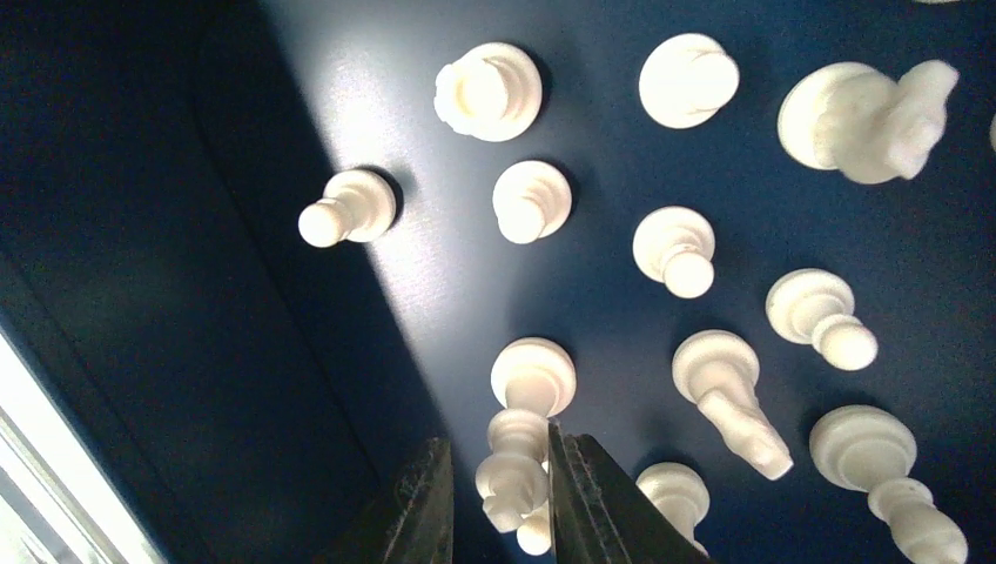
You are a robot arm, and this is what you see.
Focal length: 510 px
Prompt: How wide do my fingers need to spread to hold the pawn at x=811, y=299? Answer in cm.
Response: 2.2 centimeters

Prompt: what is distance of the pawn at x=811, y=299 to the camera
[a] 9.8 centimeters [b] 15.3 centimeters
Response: a

